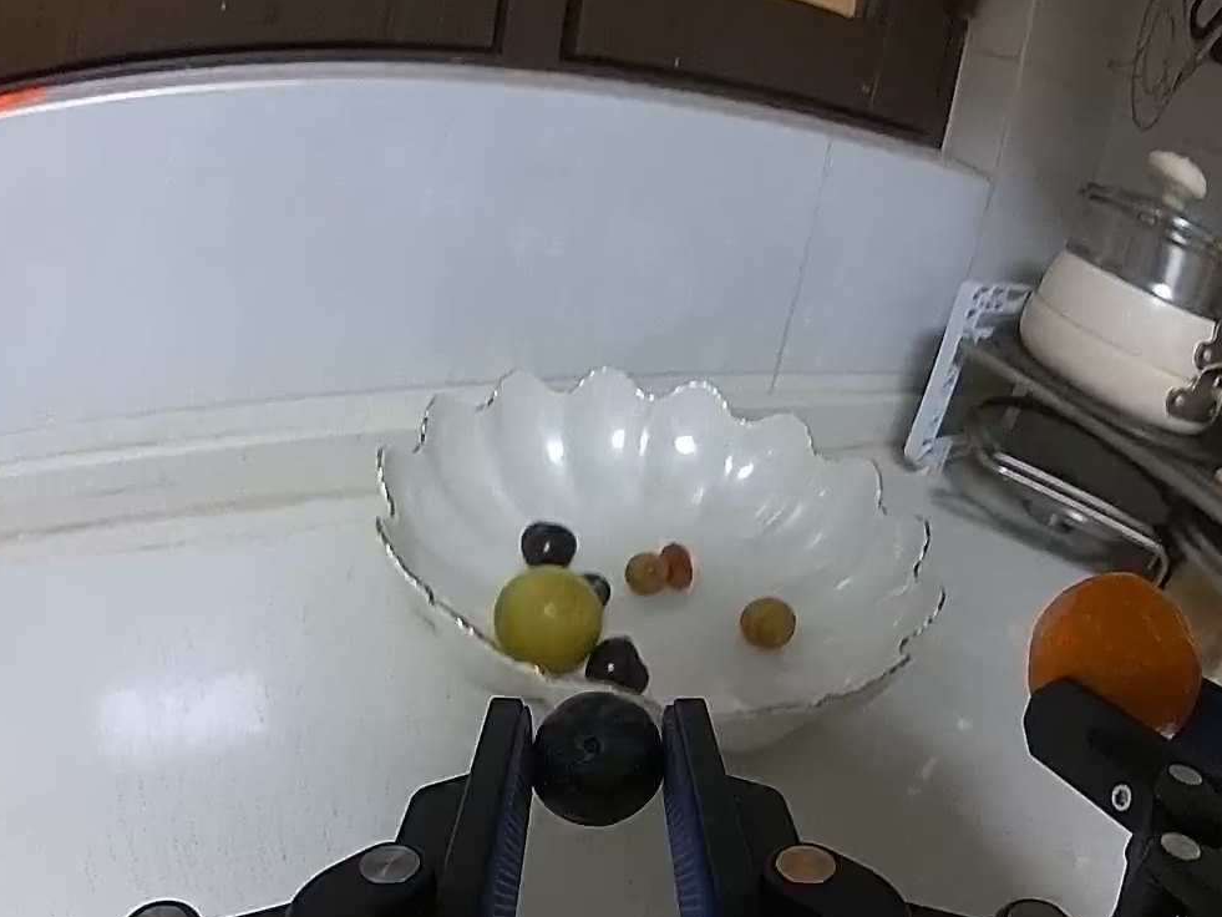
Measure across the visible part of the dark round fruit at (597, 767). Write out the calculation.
Actual size ≈ 2.2 cm
Edge pixels: (597, 690), (597, 827)
Size in the image = 827 - 690 = 137 px
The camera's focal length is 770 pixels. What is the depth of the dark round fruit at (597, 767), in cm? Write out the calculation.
Distance = focal length × actual size / size in the image = 770 × 2.2 / 137 = 12.4 cm
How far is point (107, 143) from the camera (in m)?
0.297
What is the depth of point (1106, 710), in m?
0.125
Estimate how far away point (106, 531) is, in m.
0.393
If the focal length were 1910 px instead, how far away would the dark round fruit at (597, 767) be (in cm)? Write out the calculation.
Distance = focal length × actual size / size in the image = 1910 × 2.2 / 137 = 30.7 cm
